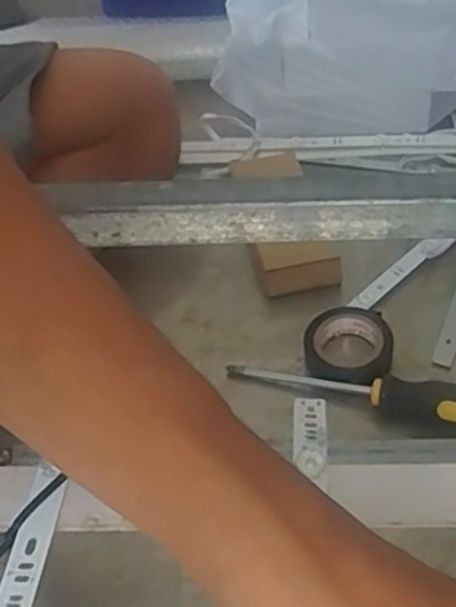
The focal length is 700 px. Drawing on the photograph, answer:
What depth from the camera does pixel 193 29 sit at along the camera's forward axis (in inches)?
29.50

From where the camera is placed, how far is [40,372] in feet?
0.642

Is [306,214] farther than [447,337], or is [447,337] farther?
[447,337]

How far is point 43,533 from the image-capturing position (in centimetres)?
29.3

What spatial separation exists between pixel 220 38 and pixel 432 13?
242 millimetres

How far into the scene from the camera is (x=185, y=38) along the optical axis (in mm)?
754

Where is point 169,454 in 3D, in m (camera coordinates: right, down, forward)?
(-0.014, 0.037, 0.175)

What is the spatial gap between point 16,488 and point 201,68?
0.552 metres

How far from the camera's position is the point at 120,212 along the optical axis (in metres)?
0.282

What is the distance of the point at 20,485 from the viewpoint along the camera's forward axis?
30.9 centimetres

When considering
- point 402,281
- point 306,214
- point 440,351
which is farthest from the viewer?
point 402,281

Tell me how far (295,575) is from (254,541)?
0.012 meters

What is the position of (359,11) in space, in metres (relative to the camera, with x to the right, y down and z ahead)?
(0.115, -0.256, 0.596)

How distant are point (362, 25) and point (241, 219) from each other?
1.322 ft

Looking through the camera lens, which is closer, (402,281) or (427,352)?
(427,352)

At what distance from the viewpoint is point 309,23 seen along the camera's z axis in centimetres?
61.4

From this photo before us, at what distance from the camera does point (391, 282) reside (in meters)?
0.517

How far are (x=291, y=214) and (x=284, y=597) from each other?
15.6cm

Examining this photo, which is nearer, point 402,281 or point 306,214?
point 306,214

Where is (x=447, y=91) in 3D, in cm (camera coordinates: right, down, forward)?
(20.8, -20.0, 63.8)

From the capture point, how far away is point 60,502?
29.9cm

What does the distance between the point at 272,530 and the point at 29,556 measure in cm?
15.9

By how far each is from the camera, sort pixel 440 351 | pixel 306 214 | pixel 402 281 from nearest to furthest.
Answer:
1. pixel 306 214
2. pixel 440 351
3. pixel 402 281
